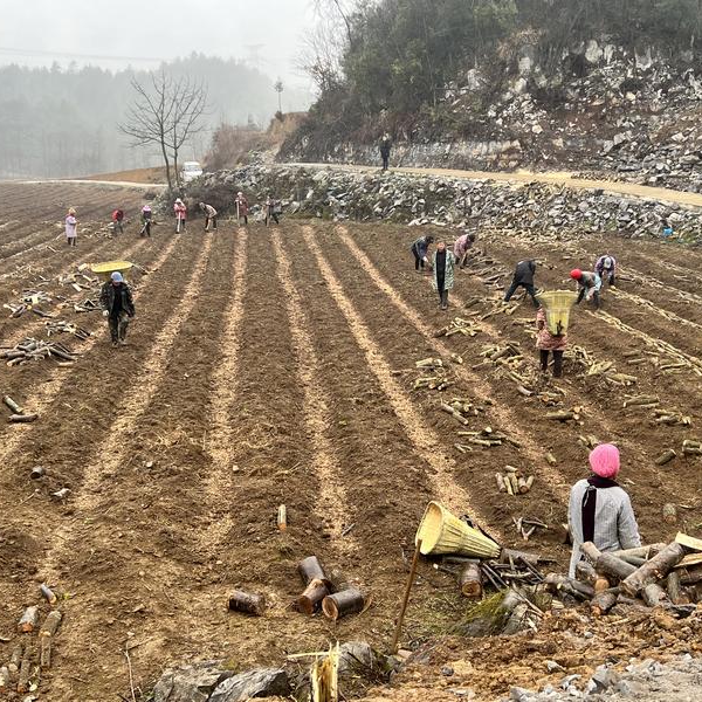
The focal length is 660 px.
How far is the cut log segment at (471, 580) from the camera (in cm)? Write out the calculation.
Opposite edges: (471, 562), (471, 598)
Physical span ≈ 34.0 cm
Span in pixels = 598 - 562 = 36 px
Distance = focal length * physical span / span in pixels = 660 * 34.0 / 36 = 623.3 cm
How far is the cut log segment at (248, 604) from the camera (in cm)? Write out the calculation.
Opposite edges: (227, 599), (265, 606)
Physical span ≈ 35.5 cm
Span in pixels = sqrt((265 - 227)^2 + (606 - 599)^2) = 39 px
Distance = focal length * physical span / span in pixels = 660 * 35.5 / 39 = 600.8 cm
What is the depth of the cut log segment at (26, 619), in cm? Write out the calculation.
Opposite edges: (36, 605), (23, 633)
Physical span ≈ 27.7 cm
Span in pixels = sqrt((36 - 23)^2 + (633 - 605)^2) = 31 px
Distance = focal length * physical span / span in pixels = 660 * 27.7 / 31 = 589.7 cm
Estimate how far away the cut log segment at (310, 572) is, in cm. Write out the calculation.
Opposite edges: (306, 557), (315, 579)
Physical span ≈ 25.0 cm
Span in pixels = sqrt((315 - 306)^2 + (579 - 557)^2) = 24 px
Distance = focal length * physical span / span in pixels = 660 * 25.0 / 24 = 687.5 cm
